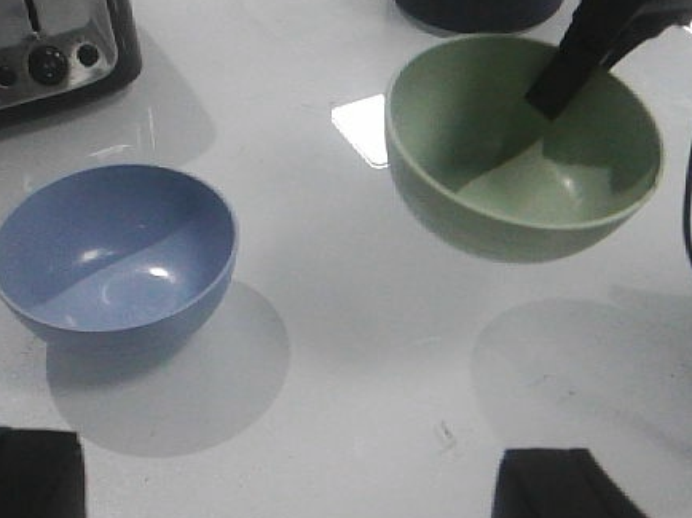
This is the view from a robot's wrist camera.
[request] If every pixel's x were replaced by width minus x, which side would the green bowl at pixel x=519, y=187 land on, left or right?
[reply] Left
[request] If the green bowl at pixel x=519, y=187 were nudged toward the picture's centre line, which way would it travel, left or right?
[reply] Left
